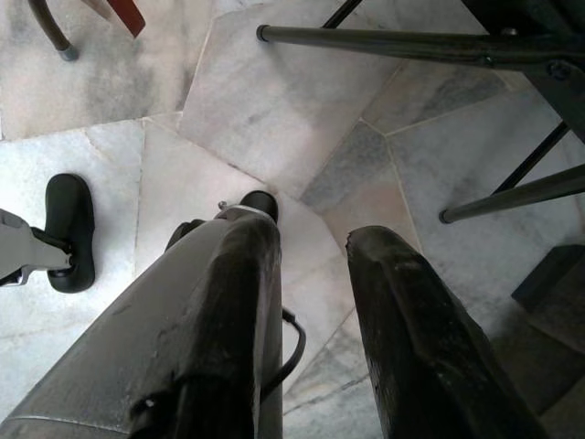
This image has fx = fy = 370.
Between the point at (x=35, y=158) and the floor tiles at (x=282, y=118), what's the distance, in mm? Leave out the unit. 421
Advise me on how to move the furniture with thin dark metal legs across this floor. Lift it, don't drag it.
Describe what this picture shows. Two dark gripper fingers point down over a floor of irregular pale and grey stone tiles, with thin dark metal legs at the upper right and a black rounded object on a grey support at the left.
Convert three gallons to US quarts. 12 quarts
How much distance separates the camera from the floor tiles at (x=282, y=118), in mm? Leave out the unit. 625
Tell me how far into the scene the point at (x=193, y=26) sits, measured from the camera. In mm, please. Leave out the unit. 602
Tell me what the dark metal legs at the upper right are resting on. The marble-like stone floor.
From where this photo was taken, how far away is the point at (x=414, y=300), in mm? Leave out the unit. 63
